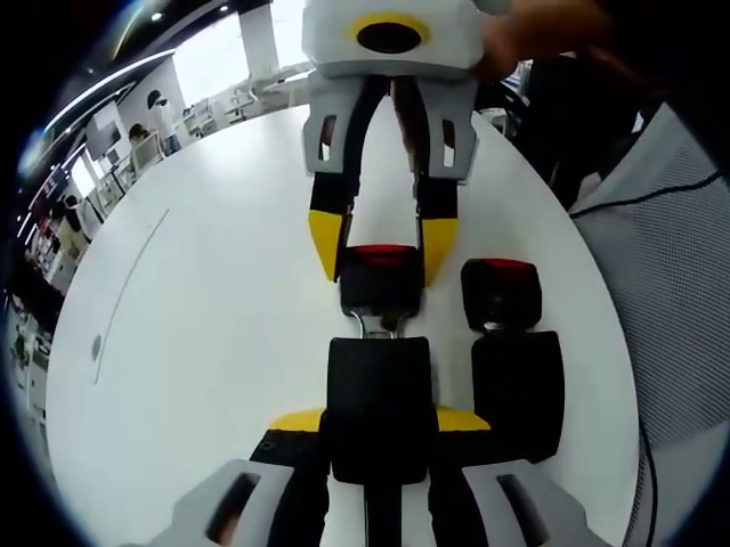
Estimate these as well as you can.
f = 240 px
The spot at pixel column 249, row 308 lies at roughly 16.8 centimeters from the camera.
Of the spot at pixel column 575, row 226 and the spot at pixel column 246, row 354, the camera is closer to the spot at pixel column 246, row 354.
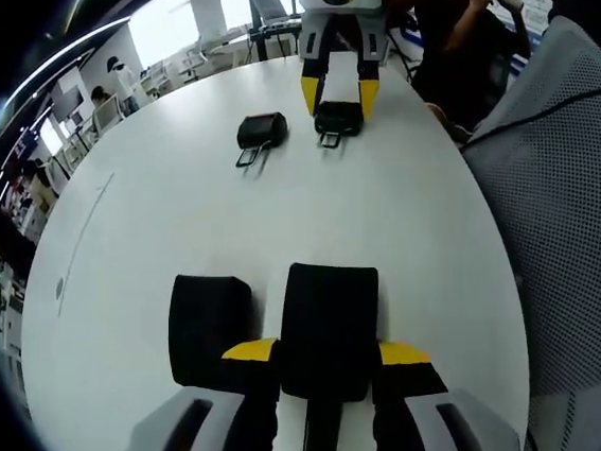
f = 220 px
The spot at pixel column 471, row 326 lies at roughly 11.0 centimeters from the camera.
Of the spot at pixel column 314, row 124 and the spot at pixel column 357, row 177, the camera is closer to the spot at pixel column 357, row 177.
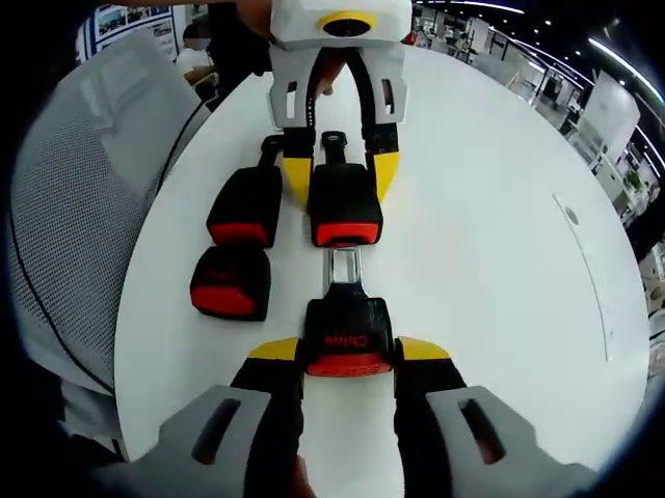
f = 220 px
The spot at pixel column 498, row 281 lies at roughly 16.2 centimeters from the camera.
Of the spot at pixel column 456, row 323 and the spot at pixel column 250, row 296, the camera is closer to the spot at pixel column 250, row 296.
